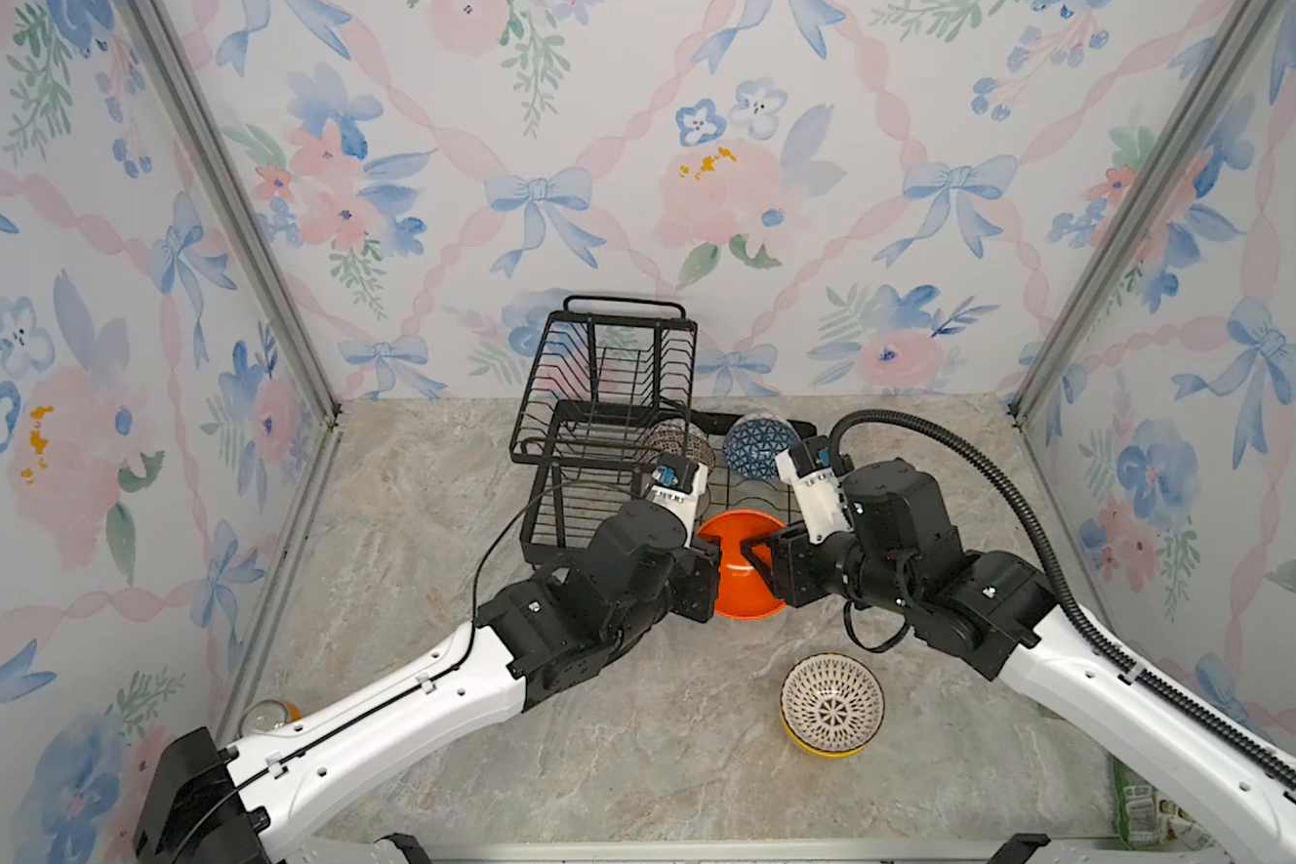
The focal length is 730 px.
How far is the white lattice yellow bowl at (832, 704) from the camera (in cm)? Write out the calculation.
Opposite edges: (777, 704), (887, 704)
True span ~ 12.4 cm
Apparent span = 887 - 777 = 110 px
Depth = focal length * true span / apparent span = 730 * 12.4 / 110 = 82.3 cm
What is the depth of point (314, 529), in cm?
108.8
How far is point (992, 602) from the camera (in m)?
0.51
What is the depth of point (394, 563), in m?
1.03
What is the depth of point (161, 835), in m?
0.43
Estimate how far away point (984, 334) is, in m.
1.16
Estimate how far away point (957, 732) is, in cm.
88.7
